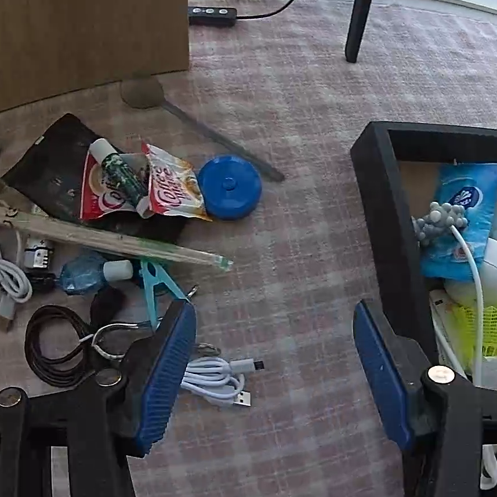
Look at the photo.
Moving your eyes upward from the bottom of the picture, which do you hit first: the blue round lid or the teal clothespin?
the teal clothespin
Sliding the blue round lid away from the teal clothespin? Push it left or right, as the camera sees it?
right
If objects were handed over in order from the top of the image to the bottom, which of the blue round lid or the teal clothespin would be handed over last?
the teal clothespin
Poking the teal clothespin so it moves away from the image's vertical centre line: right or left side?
right
